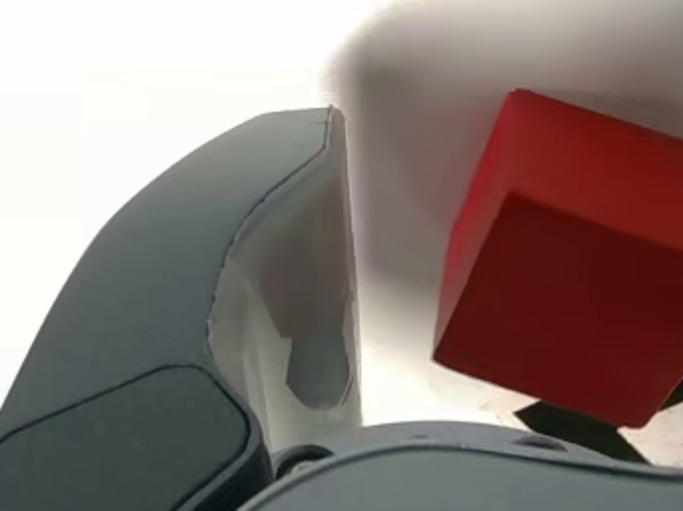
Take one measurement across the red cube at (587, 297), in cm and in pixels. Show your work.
Real span: about 5.4 cm
Edges: (552, 404), (643, 129)
Span in the image = sqrt((643 - 552)^2 + (404 - 129)^2) = 290 px
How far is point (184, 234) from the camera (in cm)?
9.2
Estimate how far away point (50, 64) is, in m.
0.17
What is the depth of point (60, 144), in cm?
18.5
